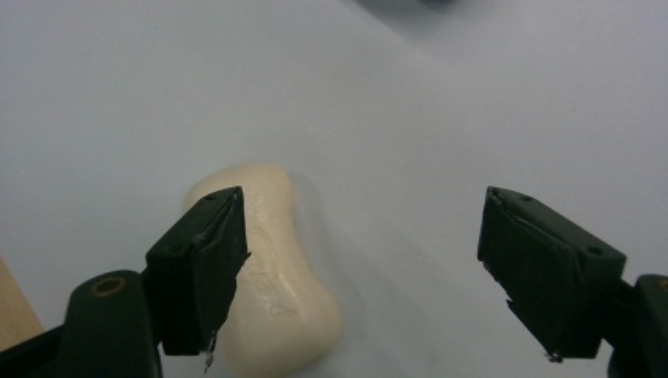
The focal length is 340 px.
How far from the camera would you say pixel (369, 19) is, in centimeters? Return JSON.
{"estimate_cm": 22.7}
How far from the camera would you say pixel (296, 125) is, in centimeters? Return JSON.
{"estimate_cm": 19.8}
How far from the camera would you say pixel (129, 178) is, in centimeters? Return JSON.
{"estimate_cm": 18.2}
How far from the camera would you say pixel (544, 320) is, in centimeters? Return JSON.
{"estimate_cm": 7.2}
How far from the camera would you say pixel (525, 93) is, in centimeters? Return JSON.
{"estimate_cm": 21.3}
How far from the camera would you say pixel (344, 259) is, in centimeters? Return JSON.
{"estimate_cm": 17.3}
